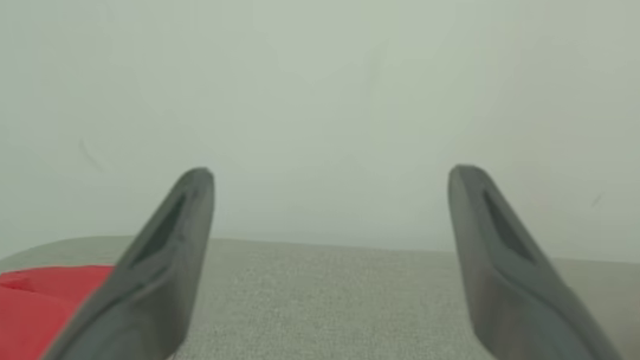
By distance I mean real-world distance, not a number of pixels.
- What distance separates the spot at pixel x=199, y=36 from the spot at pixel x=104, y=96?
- They're about 12.6 centimeters apart.
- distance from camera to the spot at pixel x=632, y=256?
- About 66.2 centimeters.
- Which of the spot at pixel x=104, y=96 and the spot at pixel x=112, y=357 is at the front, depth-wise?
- The spot at pixel x=112, y=357 is nearer the lens.
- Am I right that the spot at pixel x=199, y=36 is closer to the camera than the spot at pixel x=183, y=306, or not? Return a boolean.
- False
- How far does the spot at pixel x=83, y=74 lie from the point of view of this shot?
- It's 61.3 centimeters away.
